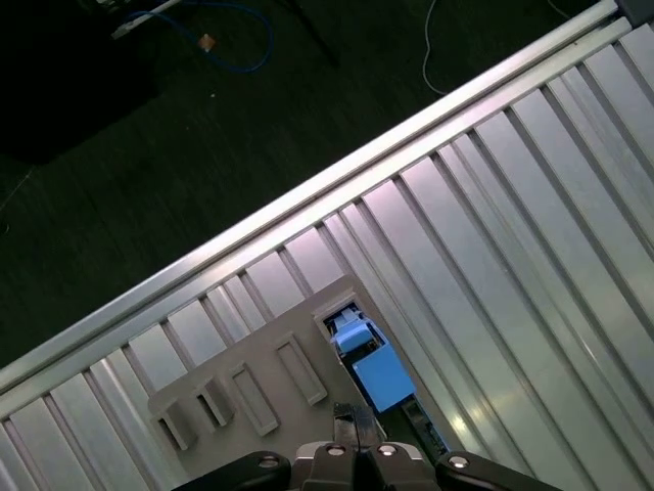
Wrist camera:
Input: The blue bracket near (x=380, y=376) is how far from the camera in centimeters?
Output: Along the camera's viewing axis, the blue bracket near (x=380, y=376) is 19.2 centimetres out.
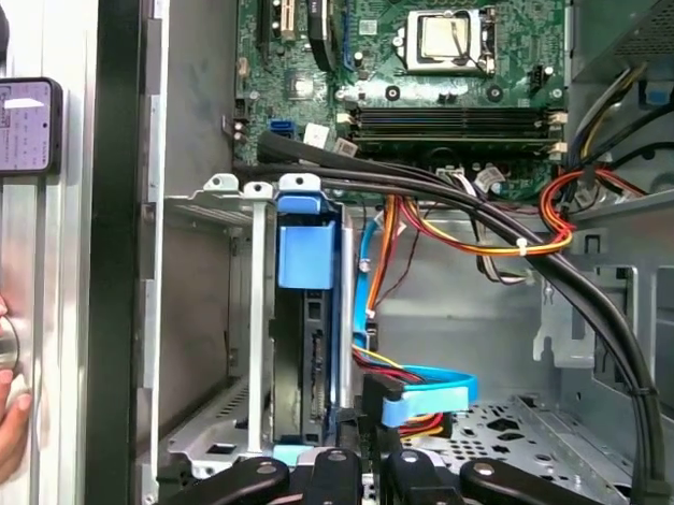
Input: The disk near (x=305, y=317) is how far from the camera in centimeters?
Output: Along the camera's viewing axis, the disk near (x=305, y=317) is 18.5 centimetres out.
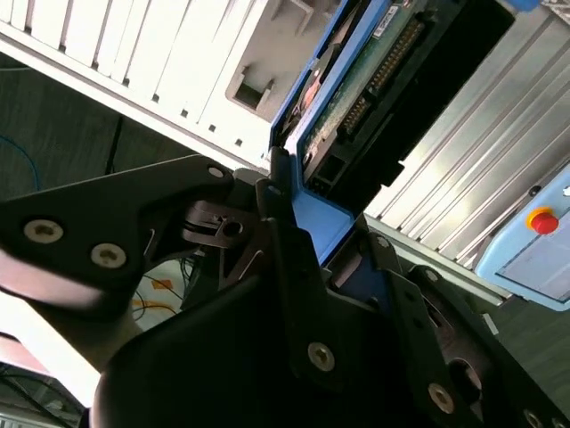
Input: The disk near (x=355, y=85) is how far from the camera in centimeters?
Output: Along the camera's viewing axis, the disk near (x=355, y=85) is 12.7 centimetres out.
